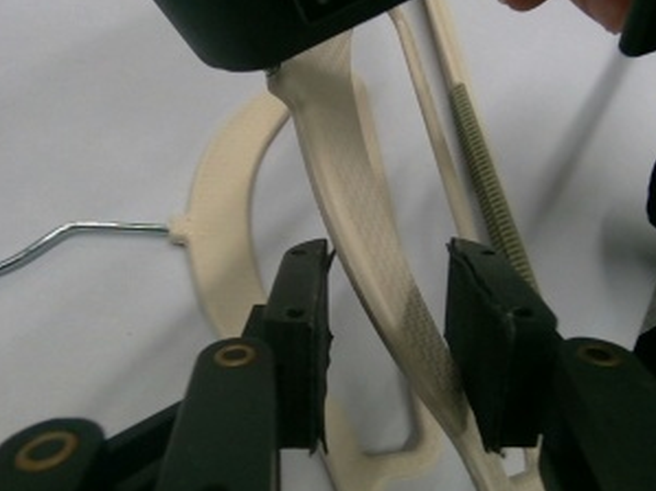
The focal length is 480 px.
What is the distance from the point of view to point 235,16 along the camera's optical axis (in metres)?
0.062

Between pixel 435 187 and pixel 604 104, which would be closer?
pixel 435 187

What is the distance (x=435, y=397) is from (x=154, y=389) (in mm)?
76

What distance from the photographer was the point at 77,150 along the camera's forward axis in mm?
148

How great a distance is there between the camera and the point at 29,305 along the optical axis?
124 mm

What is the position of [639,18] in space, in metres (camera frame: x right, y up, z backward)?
(0.051, 0.037, -0.076)

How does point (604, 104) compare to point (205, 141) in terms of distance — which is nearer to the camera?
point (205, 141)

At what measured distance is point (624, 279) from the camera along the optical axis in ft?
0.653

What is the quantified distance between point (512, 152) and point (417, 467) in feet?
0.471

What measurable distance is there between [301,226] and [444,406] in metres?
0.087

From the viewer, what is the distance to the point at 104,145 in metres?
0.151

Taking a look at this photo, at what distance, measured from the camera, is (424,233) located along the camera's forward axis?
176 millimetres

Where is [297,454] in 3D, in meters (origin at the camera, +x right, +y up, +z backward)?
(-0.008, -0.057, -0.128)

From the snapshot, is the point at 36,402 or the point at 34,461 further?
the point at 36,402

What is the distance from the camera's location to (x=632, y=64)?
0.286 metres

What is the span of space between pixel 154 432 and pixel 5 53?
5.82 inches

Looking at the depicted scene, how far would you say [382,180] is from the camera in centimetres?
18.0
